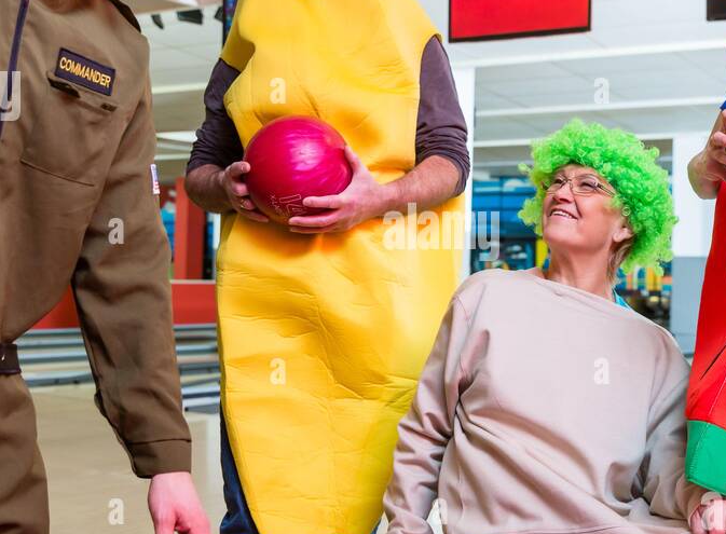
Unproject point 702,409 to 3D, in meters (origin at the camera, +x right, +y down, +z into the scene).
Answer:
(0.49, 0.21, 1.66)

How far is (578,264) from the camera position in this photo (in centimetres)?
215

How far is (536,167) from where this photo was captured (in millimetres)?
2259

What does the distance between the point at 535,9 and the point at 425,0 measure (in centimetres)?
179

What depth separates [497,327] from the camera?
6.48ft

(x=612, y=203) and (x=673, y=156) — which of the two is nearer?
(x=612, y=203)

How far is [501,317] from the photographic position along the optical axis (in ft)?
6.53

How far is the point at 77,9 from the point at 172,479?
2.07 ft

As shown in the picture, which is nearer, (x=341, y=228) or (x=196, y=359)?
(x=341, y=228)

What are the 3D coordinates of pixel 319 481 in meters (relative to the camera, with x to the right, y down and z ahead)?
(-0.07, 0.37, 2.03)

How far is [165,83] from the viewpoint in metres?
11.5

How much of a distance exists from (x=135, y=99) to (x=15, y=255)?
272 millimetres

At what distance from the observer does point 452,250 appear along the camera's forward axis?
2.16m

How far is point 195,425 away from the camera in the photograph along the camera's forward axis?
6857mm

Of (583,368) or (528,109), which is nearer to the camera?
(583,368)

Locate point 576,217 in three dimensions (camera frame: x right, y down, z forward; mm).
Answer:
(394, -91, 2138)

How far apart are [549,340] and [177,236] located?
1524cm

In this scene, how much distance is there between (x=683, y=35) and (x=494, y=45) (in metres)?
1.39

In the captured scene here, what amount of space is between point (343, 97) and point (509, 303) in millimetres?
455

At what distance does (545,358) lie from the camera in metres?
1.96

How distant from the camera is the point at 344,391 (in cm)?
206
